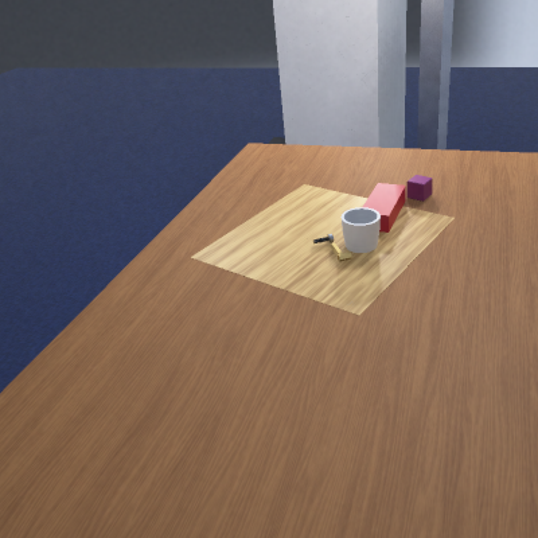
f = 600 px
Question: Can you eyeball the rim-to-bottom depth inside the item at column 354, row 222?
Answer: 3.8 centimeters

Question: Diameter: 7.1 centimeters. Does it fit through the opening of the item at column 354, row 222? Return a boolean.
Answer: false

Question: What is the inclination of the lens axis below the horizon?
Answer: 32°

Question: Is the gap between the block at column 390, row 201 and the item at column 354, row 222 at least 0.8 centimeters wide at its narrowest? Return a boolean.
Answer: true

